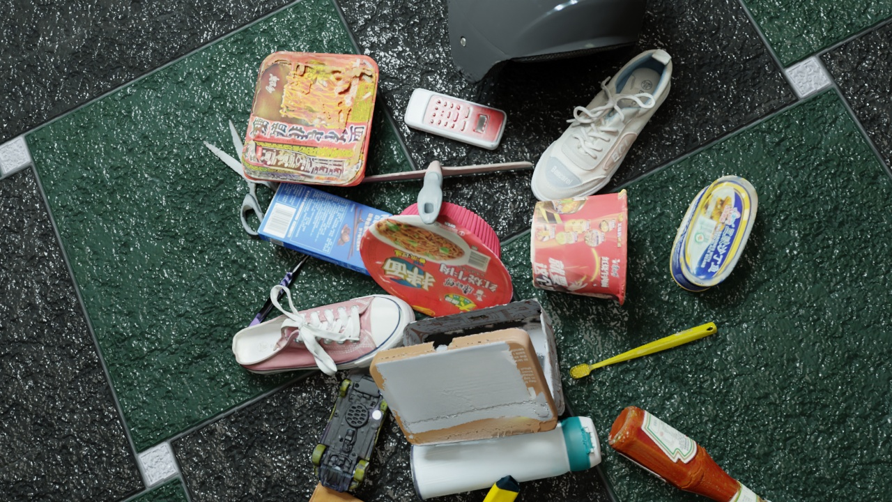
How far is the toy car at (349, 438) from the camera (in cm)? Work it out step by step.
Opposite edges: (367, 372), (325, 487)
Physical size across the view ≈ 15.4 cm
Apparent size = √((367 − 325)² + (487 − 372)²) = 122 px
Focal length ≈ 640 px
Depth = focal length × physical size ÷ apparent size = 640 × 15.4 ÷ 122 = 80.8 cm
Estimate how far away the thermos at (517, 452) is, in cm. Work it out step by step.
Opposite edges: (411, 475), (599, 440)
Physical size across the view ≈ 23.0 cm
Apparent size = √((599 − 411)² + (475 − 440)²) = 191 px
Depth = focal length × physical size ÷ apparent size = 640 × 23.0 ÷ 191 = 77.1 cm
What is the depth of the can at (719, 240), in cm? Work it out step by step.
Opposite edges: (738, 177), (688, 290)
Physical size across the view ≈ 15.5 cm
Apparent size = √((738 − 688)² + (290 − 177)²) = 124 px
Depth = focal length × physical size ÷ apparent size = 640 × 15.5 ÷ 124 = 80.0 cm
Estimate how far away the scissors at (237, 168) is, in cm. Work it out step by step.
Opposite edges: (207, 141), (252, 235)
Physical size across the view ≈ 14.5 cm
Apparent size = √((252 − 207)² + (235 − 141)²) = 104 px
Depth = focal length × physical size ÷ apparent size = 640 × 14.5 ÷ 104 = 89.2 cm
